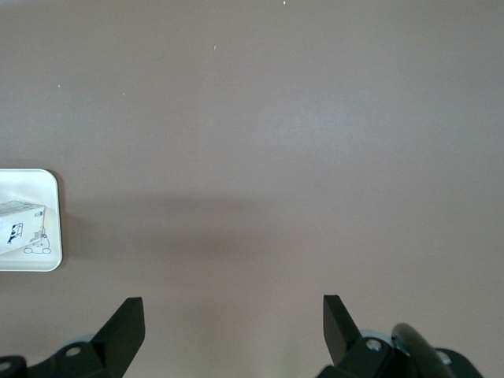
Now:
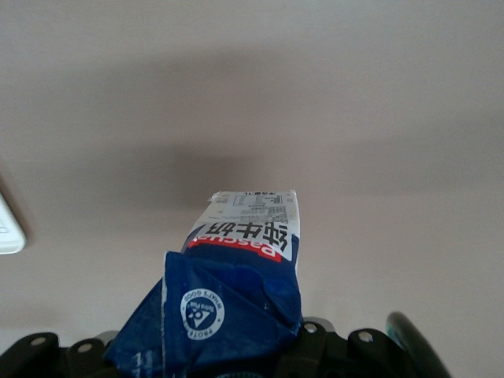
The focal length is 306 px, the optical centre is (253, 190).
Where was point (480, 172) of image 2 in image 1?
[408, 238]
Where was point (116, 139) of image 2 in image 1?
[159, 188]
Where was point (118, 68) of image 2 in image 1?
[174, 143]
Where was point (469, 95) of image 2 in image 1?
[393, 184]
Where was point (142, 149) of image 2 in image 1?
[176, 197]
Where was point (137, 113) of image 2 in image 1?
[179, 172]
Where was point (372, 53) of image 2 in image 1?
[332, 152]
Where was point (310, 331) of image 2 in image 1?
on the gripper
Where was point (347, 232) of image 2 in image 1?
[317, 279]
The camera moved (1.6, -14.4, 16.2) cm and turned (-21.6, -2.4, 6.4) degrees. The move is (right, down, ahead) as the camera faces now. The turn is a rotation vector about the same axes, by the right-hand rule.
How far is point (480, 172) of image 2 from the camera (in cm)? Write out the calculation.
In image 1: (408, 238)
Lens distortion: small
Without the rotation = (408, 238) rotated by (21.6, 2.4, -6.4) degrees = (426, 102)
Disparity in y = 102 - 172 = -70 px
Pixels from centre = 102 - 190 = -88 px
Depth = (focal length * move down - pixels from centre * move ahead) / disparity = (306 * (-14.4) - (-88) * 16.2) / (-70) = (-4406.4 - (-1425.6)) / (-70) = -2980.8 / (-70) = 42.6 cm
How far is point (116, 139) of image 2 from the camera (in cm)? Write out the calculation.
In image 1: (159, 188)
Lens distortion: small
Without the rotation = (159, 188) rotated by (21.6, 2.4, -6.4) degrees = (161, 78)
Disparity in y = 78 - 139 = -61 px
Pixels from centre = 78 - 190 = -112 px
Depth = (focal length * move down - pixels from centre * move ahead) / disparity = (306 * (-14.4) - (-112) * 16.2) / (-61) = (-4406.4 - (-1814.4)) / (-61) = -2592 / (-61) = 42.5 cm
